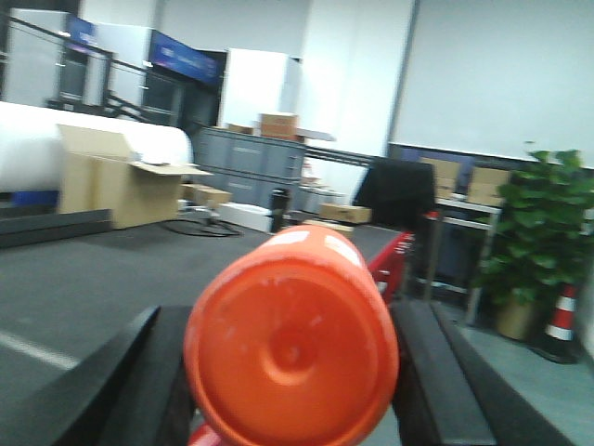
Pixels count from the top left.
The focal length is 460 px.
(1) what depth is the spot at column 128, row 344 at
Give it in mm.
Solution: 93 millimetres or so.
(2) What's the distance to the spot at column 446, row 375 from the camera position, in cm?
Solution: Somewhere near 8.4 centimetres.
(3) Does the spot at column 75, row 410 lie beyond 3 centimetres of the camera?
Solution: yes
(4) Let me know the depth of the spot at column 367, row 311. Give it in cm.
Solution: 9.2 centimetres from the camera.
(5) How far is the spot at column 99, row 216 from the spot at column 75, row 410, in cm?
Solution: About 150.8 centimetres apart.
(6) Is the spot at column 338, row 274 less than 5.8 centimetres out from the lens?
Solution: no
